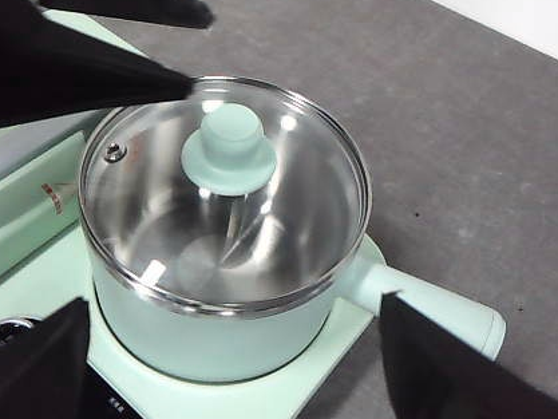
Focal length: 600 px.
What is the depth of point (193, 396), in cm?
33.5
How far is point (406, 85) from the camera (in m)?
0.612
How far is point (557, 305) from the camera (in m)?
0.457
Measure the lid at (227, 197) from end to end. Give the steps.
True span ≈ 15.1 cm
Endpoints: (80, 197), (368, 197)
Apparent span = 368 - 80 = 288 px
